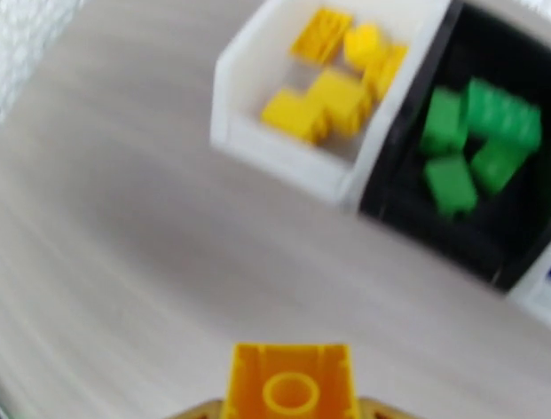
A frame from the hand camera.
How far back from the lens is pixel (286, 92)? 0.269m
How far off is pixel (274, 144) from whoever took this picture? 0.252m
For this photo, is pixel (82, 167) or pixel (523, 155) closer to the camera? pixel (523, 155)
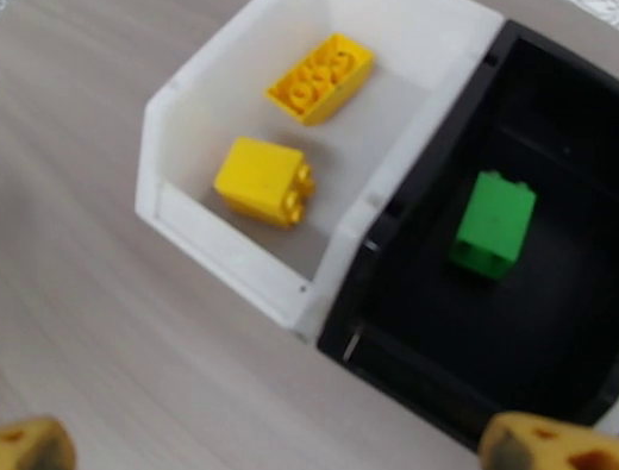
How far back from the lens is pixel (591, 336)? 0.205m
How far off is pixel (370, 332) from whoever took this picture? 0.205m
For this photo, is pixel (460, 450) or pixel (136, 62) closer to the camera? pixel (460, 450)
